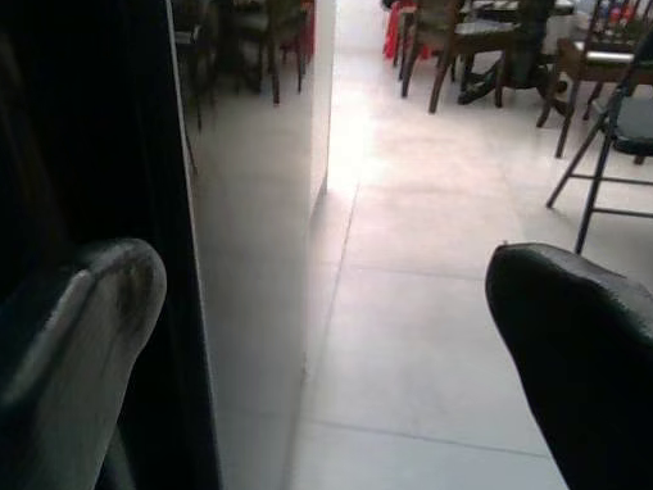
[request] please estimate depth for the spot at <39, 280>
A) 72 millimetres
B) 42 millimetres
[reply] A) 72 millimetres
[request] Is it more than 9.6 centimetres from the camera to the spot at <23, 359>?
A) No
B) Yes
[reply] A) No
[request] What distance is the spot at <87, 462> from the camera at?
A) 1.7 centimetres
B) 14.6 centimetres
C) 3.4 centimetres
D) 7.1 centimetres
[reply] D) 7.1 centimetres
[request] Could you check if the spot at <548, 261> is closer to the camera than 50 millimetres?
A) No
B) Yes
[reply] A) No
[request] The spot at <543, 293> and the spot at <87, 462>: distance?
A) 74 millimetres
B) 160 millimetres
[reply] A) 74 millimetres
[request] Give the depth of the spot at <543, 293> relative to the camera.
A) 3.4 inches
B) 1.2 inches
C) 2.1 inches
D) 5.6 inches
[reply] A) 3.4 inches
